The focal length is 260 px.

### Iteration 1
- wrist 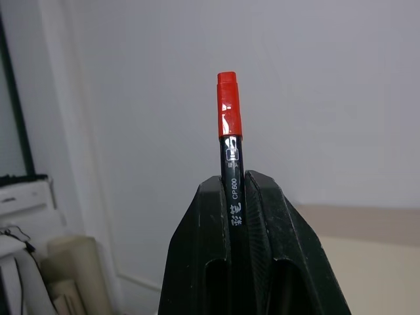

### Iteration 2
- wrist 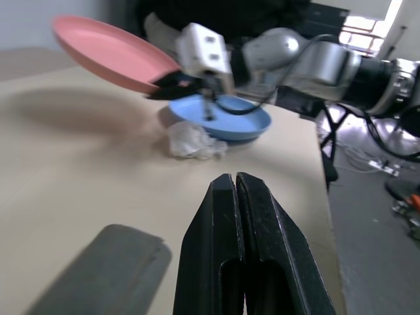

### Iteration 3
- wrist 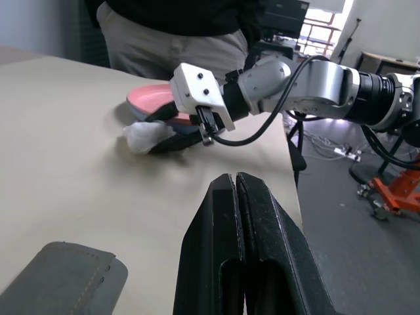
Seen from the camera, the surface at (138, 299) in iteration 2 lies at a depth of 0.18 meters.
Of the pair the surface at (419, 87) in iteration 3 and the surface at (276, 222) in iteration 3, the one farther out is the surface at (419, 87) in iteration 3.
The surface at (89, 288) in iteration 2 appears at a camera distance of 0.18 meters.
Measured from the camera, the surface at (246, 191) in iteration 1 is 0.09 meters away.
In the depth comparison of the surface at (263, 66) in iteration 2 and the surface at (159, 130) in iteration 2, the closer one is the surface at (263, 66) in iteration 2.
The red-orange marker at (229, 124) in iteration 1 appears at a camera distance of 0.10 meters.
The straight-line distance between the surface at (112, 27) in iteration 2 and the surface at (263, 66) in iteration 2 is 0.28 meters.
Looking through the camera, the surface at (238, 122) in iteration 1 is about 0.10 meters away.
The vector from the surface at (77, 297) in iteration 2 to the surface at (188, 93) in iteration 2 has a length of 0.23 meters.
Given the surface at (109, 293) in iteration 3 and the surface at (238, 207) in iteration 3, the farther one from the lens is the surface at (109, 293) in iteration 3.
